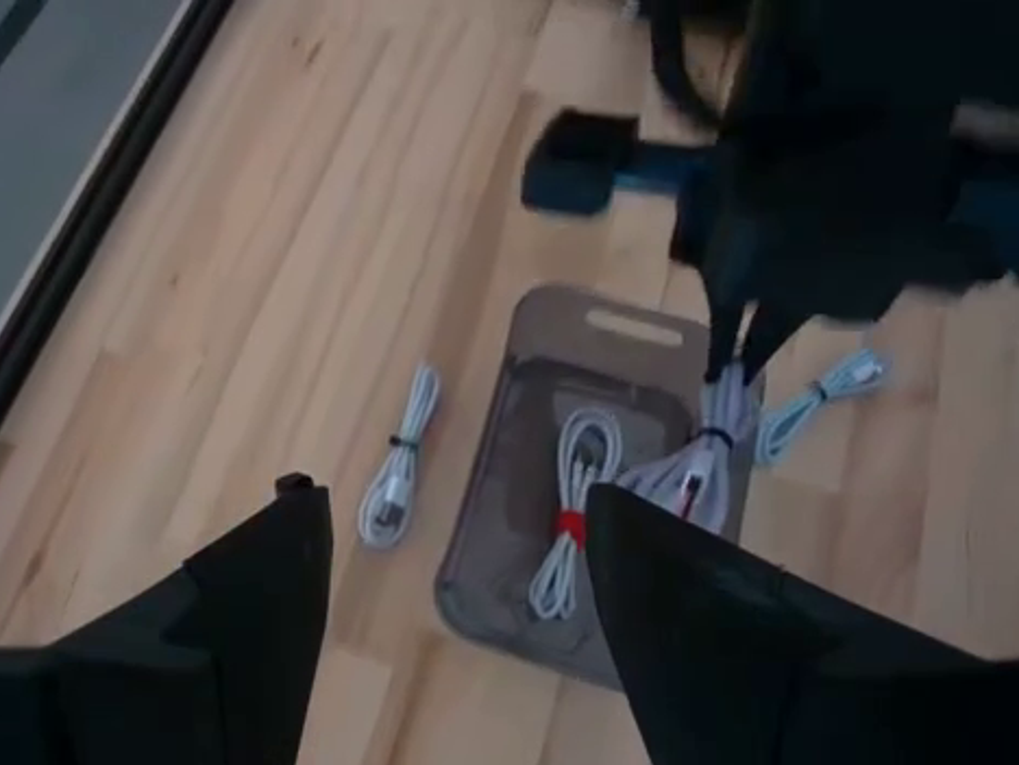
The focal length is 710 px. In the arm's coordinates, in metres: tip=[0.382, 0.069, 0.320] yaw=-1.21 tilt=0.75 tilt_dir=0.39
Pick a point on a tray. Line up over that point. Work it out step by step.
Tray: at (504, 600)
Spot straight below the gripper: (446, 654)
Offset right in the image ~ 0.035 m
Offset up in the image ~ 0.031 m
Image right, in the arm's axes = (cos(yaw), sin(yaw)) = (cos(-1.21), sin(-1.21)) = (0.353, -0.936)
Image up, in the arm's axes = (-sin(yaw), cos(yaw)) = (0.936, 0.353)
Move = offset right * image right + offset up * image up = 0.035 * (0.353, -0.936) + 0.031 * (0.936, 0.353) = (0.041, -0.022) m
Target = tip + move = (0.382, 0.069) + (0.041, -0.022) = (0.423, 0.047) m
Distance to move = sqrt(0.041**2 + (-0.022)**2) = 0.047 m
Lined up before moving (within 0.02 m)? 0.047 >= 0.02, so no
